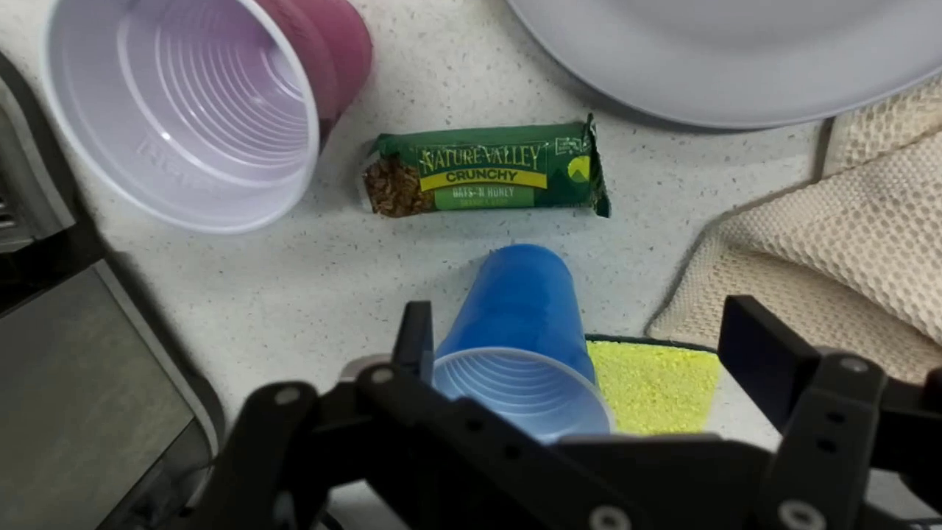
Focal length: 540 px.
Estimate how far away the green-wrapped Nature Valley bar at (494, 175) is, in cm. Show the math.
Real size ≈ 12.7 cm
Edge pixels: (359, 188), (600, 165)
Apparent size = √((600 - 359)² + (188 - 165)²) = 242 px
Depth = focal length × real size / apparent size = 540 × 12.7 / 242 = 28.3 cm
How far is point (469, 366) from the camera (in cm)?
22.8
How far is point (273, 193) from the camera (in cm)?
19.3
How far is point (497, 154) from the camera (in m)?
0.273
